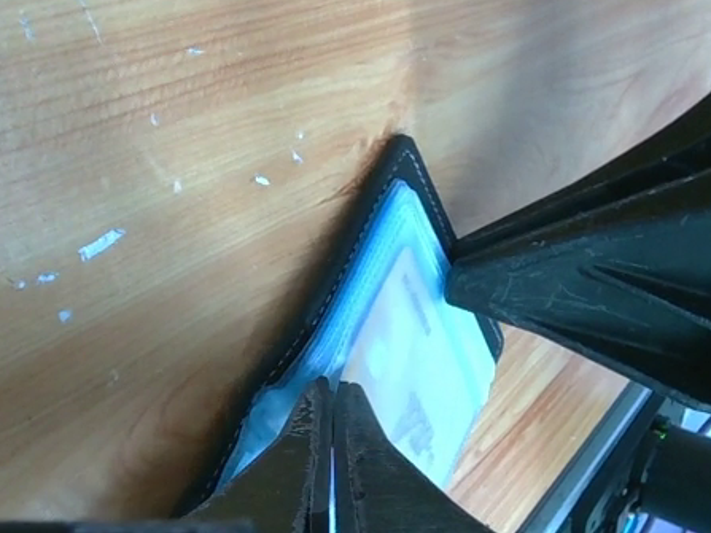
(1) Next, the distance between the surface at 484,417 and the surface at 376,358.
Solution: The distance is about 106mm.
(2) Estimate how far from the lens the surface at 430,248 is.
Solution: I'd estimate 183mm.
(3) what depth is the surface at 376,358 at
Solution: The depth is 168mm.
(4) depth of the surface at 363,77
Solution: Roughly 161mm.
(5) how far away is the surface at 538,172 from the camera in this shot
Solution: Around 247mm.
